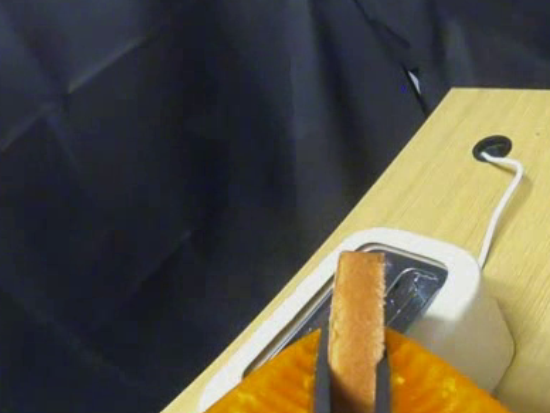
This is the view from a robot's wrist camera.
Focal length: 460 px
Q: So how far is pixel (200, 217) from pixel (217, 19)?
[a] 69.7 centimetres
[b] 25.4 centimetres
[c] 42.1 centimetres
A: c
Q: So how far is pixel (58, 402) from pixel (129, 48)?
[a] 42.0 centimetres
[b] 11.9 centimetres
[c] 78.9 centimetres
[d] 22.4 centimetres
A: c
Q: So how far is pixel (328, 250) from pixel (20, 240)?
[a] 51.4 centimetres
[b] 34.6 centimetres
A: a
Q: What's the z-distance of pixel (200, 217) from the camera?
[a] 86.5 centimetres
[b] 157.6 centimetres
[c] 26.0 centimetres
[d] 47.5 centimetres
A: a
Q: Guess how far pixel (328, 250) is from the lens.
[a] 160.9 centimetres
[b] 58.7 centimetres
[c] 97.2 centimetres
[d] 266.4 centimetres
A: b
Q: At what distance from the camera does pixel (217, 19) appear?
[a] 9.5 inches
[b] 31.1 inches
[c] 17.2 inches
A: b
